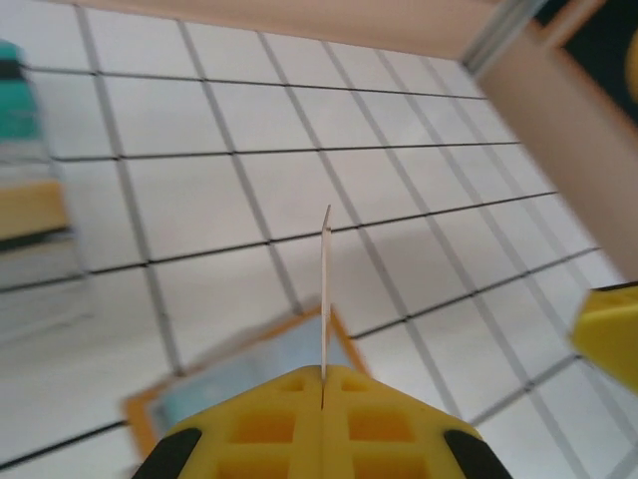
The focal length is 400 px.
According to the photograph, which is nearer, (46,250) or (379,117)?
(46,250)

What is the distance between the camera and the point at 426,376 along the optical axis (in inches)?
13.11

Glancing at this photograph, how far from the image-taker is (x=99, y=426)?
8.83 inches

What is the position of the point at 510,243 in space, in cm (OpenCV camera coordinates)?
(23.9, 0.3, 48.4)

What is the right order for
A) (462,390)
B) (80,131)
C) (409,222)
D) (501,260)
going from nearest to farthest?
1. (80,131)
2. (462,390)
3. (409,222)
4. (501,260)

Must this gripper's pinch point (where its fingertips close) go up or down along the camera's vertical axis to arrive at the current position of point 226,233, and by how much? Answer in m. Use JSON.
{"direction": "up", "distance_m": 0.041}

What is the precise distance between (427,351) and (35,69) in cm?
41.6

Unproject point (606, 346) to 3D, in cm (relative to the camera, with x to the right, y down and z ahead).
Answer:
(13.6, 4.9, 18.4)

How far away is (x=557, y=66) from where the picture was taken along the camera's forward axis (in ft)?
2.118

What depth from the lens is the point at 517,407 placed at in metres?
0.356

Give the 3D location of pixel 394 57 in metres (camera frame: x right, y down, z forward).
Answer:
(0.121, -0.289, 0.616)

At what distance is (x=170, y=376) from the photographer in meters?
0.253

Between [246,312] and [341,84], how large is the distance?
34.7 centimetres

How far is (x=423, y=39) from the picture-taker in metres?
0.659

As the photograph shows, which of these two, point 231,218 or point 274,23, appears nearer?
point 231,218

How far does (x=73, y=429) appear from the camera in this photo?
21.9 cm

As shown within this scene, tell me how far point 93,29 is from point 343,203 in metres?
0.300

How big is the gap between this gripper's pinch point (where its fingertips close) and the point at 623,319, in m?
0.165

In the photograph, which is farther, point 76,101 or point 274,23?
point 274,23

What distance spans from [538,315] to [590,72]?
42.8 centimetres

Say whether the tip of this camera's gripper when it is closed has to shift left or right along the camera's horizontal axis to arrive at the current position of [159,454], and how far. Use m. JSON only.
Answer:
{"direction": "left", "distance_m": 0.025}

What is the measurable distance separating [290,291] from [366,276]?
79 mm

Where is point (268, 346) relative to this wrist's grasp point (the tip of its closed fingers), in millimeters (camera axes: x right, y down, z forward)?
(-37, 43, 197)

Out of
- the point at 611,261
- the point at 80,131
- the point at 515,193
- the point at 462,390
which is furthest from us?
the point at 611,261

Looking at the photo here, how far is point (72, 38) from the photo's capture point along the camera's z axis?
0.366 metres

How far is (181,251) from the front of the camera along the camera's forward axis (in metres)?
0.301

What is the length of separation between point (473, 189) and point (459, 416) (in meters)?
0.296
